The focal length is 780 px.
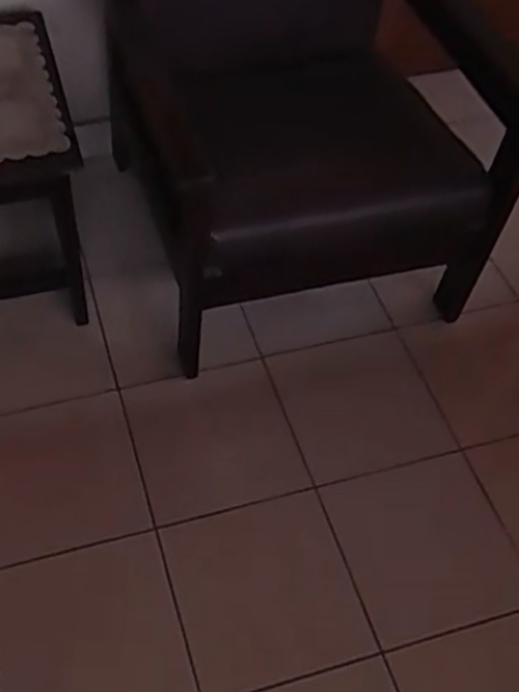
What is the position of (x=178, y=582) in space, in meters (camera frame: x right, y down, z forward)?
(-0.136, 0.393, 1.302)

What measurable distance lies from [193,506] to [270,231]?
1.639 ft

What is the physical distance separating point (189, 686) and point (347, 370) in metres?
0.657

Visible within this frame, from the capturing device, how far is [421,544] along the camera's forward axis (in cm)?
136.8

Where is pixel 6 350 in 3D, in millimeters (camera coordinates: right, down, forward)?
(-493, 9, 1493)

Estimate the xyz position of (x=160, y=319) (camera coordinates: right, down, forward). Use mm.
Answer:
(-200, -53, 1563)

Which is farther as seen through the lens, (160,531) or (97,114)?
(97,114)

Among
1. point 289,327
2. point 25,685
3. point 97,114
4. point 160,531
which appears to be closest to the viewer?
point 25,685

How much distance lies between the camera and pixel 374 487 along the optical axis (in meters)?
1.422

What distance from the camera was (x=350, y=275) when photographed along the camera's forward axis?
1.386 metres

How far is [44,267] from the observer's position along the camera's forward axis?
1531 millimetres

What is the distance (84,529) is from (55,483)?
10.4 cm

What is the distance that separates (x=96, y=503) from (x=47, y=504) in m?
0.085

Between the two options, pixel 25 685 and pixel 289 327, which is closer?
pixel 25 685

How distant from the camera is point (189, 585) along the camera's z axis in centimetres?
130.0

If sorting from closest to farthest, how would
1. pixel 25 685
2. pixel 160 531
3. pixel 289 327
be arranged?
1. pixel 25 685
2. pixel 160 531
3. pixel 289 327

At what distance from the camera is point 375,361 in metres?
1.573

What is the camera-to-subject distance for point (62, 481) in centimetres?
138.6

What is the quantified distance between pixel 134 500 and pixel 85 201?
68.6cm

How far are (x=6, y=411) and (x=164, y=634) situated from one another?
0.509 m

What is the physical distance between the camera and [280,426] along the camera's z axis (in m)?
1.494

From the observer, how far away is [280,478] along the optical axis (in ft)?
4.662
